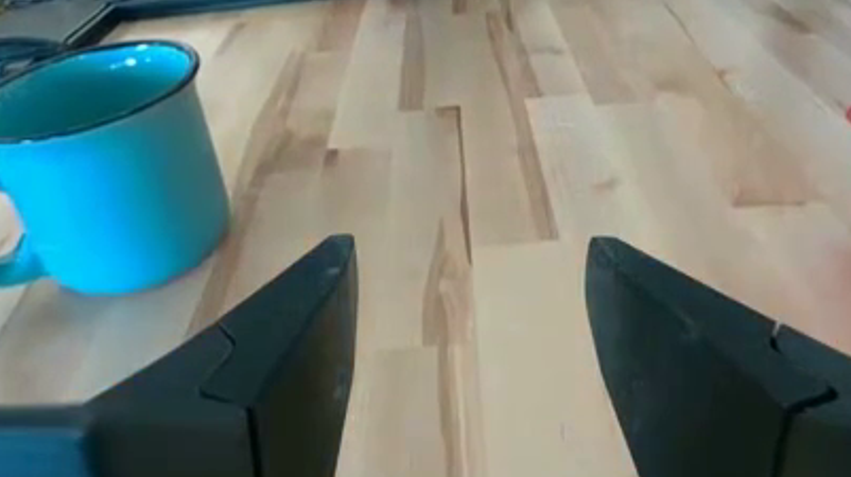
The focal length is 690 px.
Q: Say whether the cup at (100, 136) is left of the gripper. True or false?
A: True
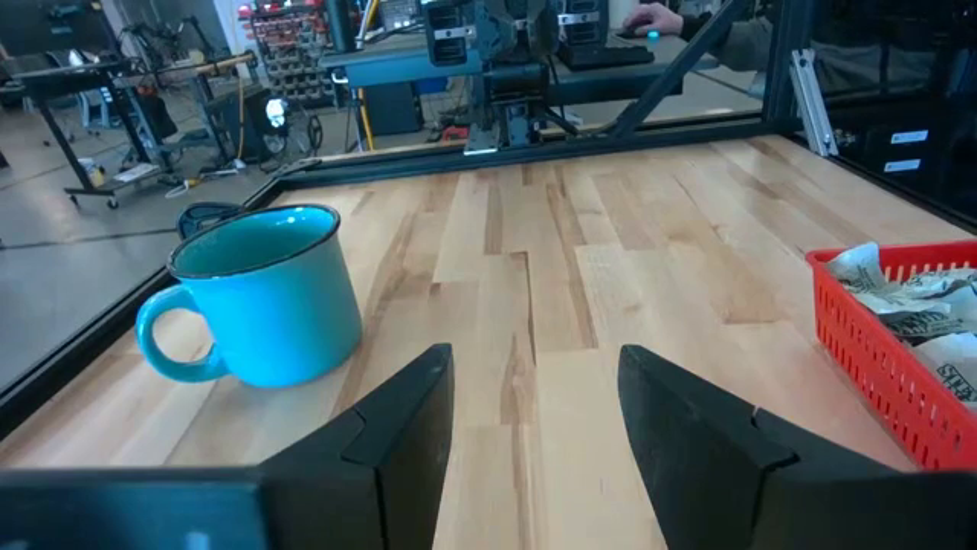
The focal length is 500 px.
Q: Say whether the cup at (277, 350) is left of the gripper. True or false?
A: True
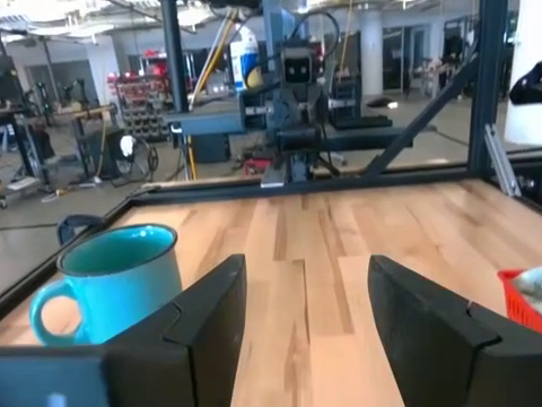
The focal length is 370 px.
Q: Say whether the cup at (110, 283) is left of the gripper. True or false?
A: True
